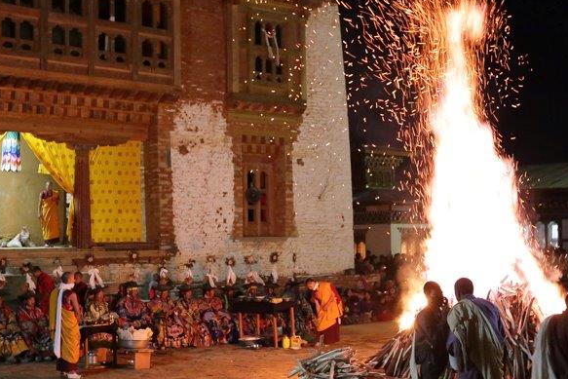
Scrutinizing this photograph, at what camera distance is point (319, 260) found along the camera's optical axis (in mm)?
21233

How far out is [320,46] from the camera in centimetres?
2163

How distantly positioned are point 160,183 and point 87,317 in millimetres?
5615

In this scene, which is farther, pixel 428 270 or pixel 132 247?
pixel 132 247

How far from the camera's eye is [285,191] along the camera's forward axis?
20.7m

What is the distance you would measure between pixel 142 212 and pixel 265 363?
20.0 feet

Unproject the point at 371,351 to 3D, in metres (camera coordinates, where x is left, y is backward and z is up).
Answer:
(-1.67, -15.18, -3.09)

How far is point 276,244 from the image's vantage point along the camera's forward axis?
2038 centimetres

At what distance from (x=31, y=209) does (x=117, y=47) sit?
17.4 ft

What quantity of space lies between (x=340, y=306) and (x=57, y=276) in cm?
580

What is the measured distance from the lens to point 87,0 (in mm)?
17095

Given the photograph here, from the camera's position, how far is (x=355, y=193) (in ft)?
119

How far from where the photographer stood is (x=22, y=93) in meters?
16.4

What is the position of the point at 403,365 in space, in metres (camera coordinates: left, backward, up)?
(-1.63, -10.83, -2.40)

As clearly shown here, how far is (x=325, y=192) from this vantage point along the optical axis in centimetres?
2157

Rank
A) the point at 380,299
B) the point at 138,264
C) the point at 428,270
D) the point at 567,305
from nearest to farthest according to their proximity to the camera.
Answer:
1. the point at 567,305
2. the point at 428,270
3. the point at 138,264
4. the point at 380,299

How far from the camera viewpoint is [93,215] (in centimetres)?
1822

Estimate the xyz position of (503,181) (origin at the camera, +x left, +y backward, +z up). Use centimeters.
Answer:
(-431, -1568, 15)

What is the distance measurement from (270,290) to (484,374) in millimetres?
10795

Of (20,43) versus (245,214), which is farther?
(245,214)

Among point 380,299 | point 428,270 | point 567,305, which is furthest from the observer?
point 380,299

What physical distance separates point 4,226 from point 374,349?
10134mm

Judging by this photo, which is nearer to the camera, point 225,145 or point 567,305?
point 567,305
